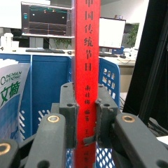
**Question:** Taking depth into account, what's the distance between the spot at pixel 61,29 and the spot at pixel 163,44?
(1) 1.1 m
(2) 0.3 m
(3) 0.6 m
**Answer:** 1

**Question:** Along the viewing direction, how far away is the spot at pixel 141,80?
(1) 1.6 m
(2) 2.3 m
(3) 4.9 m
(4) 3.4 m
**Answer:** 1

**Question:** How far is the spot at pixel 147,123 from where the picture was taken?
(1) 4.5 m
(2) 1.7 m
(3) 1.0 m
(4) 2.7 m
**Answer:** 2

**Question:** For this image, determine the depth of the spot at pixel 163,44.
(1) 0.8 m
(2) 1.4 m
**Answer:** 2

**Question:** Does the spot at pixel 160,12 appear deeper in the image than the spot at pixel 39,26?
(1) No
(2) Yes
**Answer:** 1

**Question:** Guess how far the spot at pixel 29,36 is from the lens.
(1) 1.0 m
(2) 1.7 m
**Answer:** 2

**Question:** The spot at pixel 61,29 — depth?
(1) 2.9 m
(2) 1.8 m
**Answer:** 2

